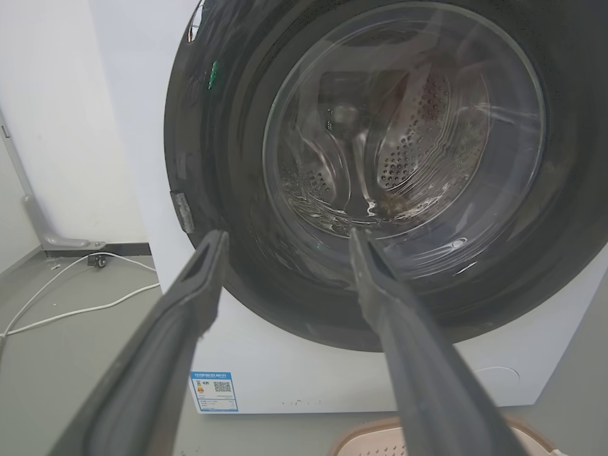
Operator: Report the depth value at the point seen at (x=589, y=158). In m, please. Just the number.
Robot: 0.313
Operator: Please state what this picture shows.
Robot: The picture shows a white front-loading washing machine with a dark round door, seen from behind two gripper fingers.
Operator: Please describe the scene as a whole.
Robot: A white front-loading washing machine stands on a grey floor, its large round door dominating the view and a blue and white label near its base. A white cable runs across the floor on the left, beside a pale wall, and part of a light pink item is visible at the bottom. Two blurred grey gripper fingers extend into the foreground.
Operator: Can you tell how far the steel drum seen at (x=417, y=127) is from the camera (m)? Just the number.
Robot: 0.379
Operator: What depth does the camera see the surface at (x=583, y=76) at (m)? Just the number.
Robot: 0.279
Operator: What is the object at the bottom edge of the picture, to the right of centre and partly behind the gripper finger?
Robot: A pale pink perforated basket
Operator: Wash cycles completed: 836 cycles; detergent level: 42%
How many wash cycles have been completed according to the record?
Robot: The record states that 836 cycles have been completed.
